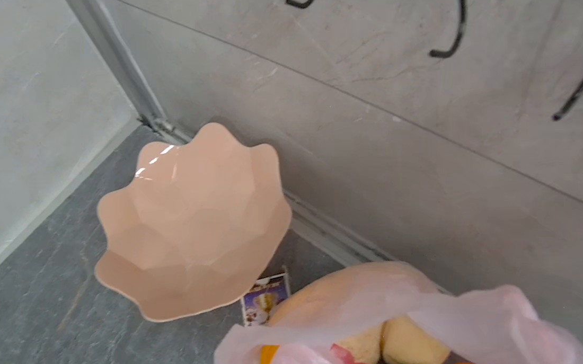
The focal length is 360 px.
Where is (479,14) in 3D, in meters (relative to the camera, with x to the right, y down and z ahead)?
(0.099, -0.082, 0.215)

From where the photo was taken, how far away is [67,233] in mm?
514

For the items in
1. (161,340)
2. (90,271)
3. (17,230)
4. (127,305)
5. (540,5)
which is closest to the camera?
(540,5)

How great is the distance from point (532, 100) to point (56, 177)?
0.63 metres

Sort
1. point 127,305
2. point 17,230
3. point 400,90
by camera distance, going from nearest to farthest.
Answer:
point 400,90, point 127,305, point 17,230

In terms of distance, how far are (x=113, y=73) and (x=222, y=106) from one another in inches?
8.91

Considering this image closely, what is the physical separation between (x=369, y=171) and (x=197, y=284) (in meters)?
0.24

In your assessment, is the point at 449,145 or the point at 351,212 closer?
the point at 449,145

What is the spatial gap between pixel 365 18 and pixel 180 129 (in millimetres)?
460

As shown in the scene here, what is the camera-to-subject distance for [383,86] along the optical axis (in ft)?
0.96

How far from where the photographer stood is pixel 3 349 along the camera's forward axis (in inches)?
16.71

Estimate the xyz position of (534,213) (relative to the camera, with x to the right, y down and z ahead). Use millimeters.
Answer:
(177, 25, 278)

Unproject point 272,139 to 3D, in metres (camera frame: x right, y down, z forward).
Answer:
(-0.027, -0.048, 0.465)

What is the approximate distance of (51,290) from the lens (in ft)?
1.52

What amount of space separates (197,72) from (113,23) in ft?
0.56

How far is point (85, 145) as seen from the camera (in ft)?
1.92

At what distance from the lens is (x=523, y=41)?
210 mm

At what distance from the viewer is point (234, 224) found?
0.47m

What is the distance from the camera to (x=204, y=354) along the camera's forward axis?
391 mm

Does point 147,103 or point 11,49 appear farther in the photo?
point 147,103

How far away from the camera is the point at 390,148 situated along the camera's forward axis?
33.4 cm

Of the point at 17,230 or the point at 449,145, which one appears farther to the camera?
the point at 17,230

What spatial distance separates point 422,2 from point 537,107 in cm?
8.8
